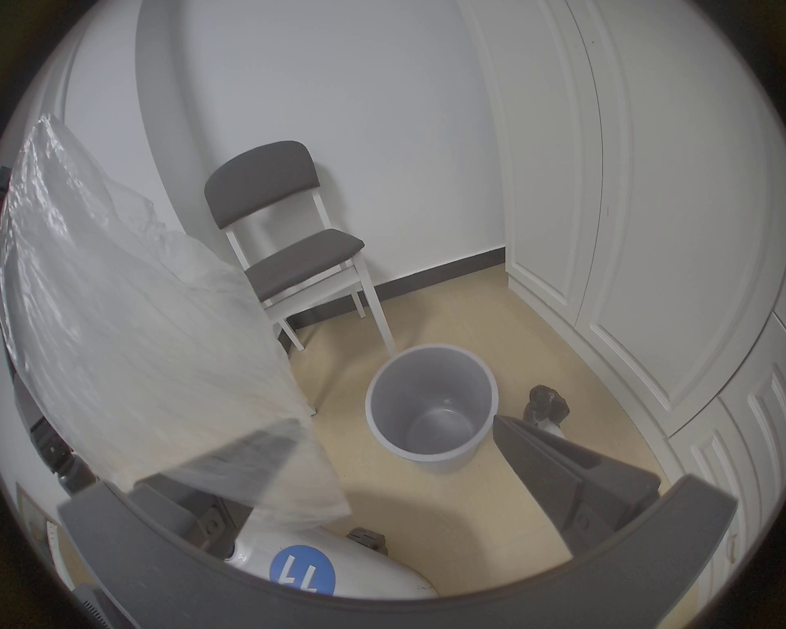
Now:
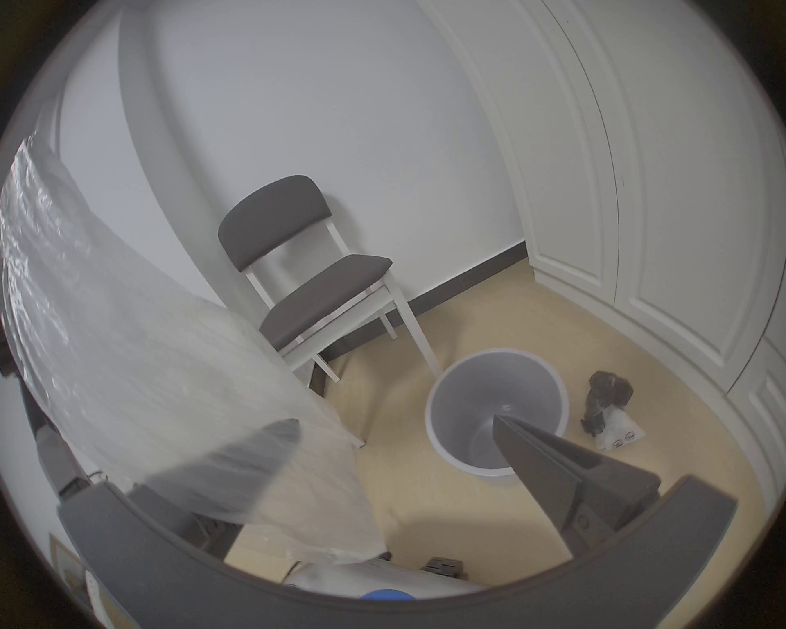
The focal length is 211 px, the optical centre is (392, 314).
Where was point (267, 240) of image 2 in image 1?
[250, 202]
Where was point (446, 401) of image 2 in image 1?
[390, 384]
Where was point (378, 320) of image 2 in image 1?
[350, 296]
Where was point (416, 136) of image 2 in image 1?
[421, 123]
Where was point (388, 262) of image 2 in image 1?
[361, 243]
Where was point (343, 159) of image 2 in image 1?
[342, 132]
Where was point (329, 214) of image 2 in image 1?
[317, 184]
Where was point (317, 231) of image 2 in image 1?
[302, 199]
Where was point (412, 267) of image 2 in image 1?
[390, 250]
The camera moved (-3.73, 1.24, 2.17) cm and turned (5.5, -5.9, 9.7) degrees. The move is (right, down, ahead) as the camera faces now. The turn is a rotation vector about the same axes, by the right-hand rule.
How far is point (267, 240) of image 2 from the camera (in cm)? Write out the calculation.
In image 1: (250, 202)
Lens distortion: too large to triangulate
Depth: about 61.7 cm
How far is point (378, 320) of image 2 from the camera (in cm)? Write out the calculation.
In image 1: (350, 296)
Lens distortion: small
With the camera's turn undone = (350, 296) rotated by (-5.5, 5.9, -9.7) degrees = (372, 322)
Parallax in x = 372 - 378 = -6 px, too small to triangulate
Depth: about 101.6 cm
